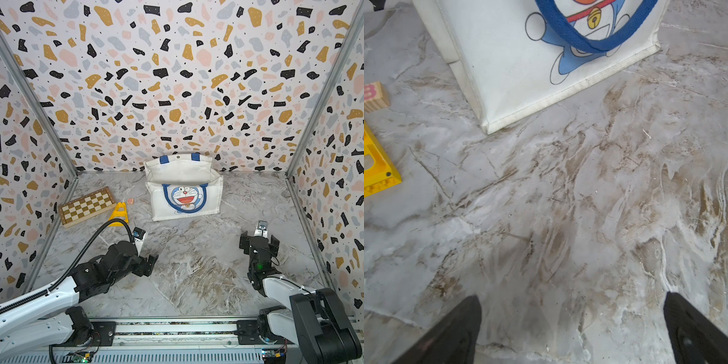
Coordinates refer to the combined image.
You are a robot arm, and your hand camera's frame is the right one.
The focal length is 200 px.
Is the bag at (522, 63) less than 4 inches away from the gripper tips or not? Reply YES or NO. NO
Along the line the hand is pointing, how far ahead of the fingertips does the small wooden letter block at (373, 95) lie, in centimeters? 22.5 centimeters
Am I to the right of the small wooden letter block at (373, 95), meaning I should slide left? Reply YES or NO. YES
